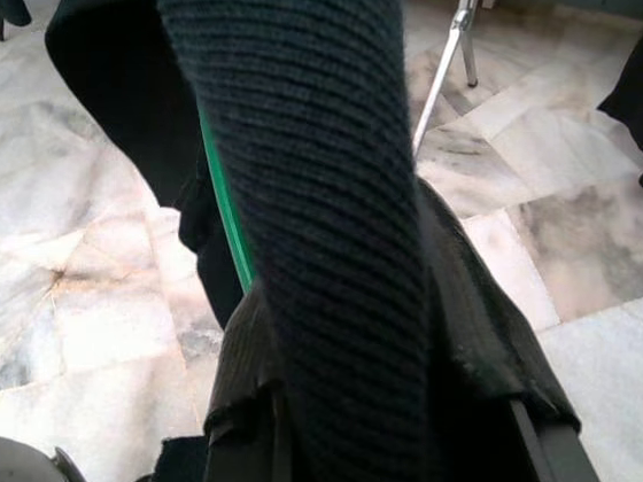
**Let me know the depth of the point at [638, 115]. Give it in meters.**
Looks like 1.040 m.

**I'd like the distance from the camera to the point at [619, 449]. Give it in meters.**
Around 0.748 m.

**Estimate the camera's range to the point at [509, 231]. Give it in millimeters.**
Close to 1018 mm.

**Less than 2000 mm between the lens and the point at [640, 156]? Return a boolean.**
True

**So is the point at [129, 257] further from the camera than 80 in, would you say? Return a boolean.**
False

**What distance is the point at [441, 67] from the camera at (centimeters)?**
Roughly 105.6 cm from the viewpoint.

